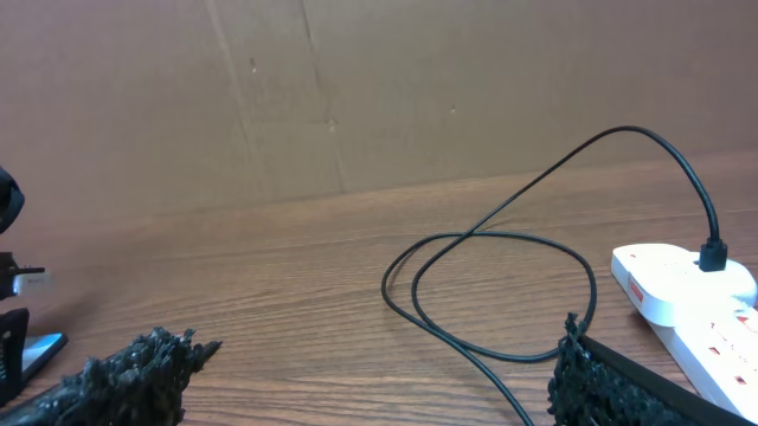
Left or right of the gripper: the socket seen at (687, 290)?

Right.

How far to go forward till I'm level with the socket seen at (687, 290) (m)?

~0.143 metres.

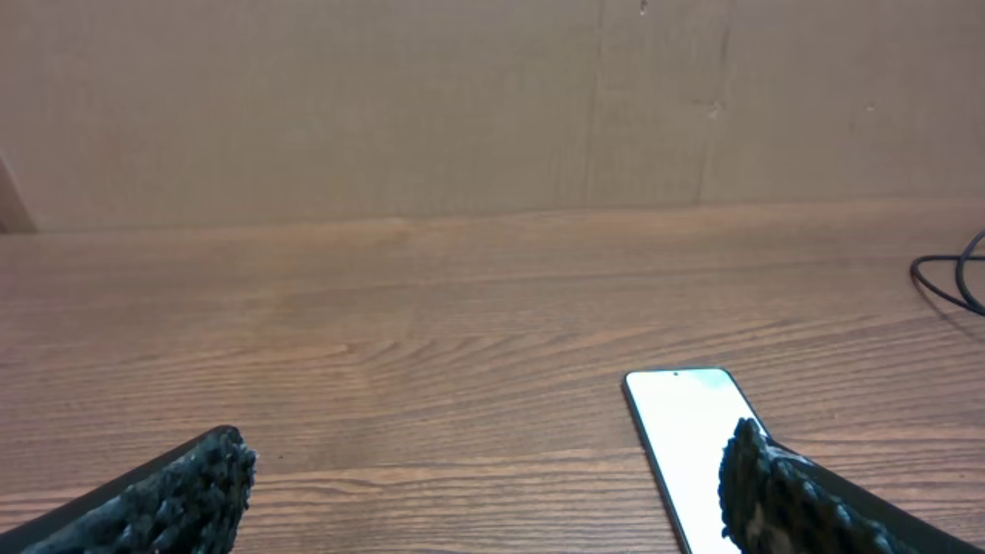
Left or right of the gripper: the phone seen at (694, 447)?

Right.

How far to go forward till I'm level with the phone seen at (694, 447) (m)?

~0.153 metres.

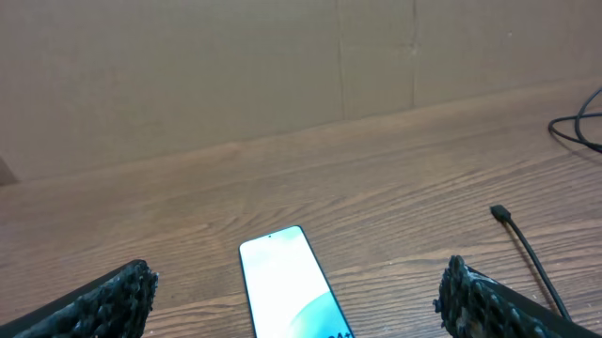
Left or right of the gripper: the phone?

Left.

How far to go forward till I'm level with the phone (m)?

~0.137 metres.

